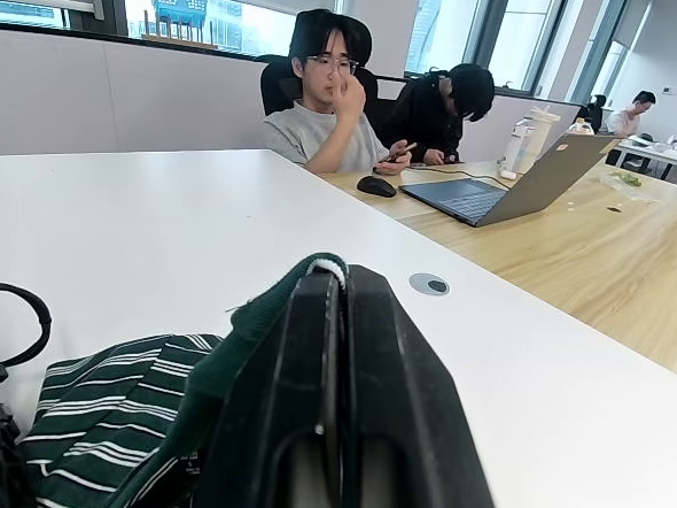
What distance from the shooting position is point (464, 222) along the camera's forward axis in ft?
2.43

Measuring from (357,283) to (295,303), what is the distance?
1.7 centimetres

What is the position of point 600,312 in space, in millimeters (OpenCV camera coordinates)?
(356, 79, 476)

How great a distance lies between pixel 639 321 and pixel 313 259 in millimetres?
561

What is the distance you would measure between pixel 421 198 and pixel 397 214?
130 millimetres

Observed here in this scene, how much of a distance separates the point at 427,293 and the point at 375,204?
0.39 metres

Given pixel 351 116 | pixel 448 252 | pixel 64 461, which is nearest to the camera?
pixel 64 461

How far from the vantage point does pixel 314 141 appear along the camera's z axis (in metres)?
1.04

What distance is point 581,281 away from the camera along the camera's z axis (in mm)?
547

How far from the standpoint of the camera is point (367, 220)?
667 millimetres

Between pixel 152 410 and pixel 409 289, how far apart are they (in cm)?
33.0

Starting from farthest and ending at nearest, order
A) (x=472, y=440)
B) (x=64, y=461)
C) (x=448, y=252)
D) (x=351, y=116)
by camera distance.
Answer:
(x=351, y=116), (x=448, y=252), (x=64, y=461), (x=472, y=440)

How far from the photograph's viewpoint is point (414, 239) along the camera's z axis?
606 millimetres

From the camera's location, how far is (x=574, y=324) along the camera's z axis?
43.1 centimetres

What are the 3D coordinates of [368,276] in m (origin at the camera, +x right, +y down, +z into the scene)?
(0.008, 0.006, 0.086)

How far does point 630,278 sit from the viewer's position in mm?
576

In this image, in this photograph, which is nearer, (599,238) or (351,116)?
(599,238)

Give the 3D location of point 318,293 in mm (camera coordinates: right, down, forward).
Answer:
(-4, 9, 77)

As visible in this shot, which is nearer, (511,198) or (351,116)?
(511,198)

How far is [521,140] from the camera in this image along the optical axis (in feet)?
3.73

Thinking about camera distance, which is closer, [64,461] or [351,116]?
[64,461]

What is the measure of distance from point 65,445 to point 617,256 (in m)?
0.82

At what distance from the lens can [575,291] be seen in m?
0.52
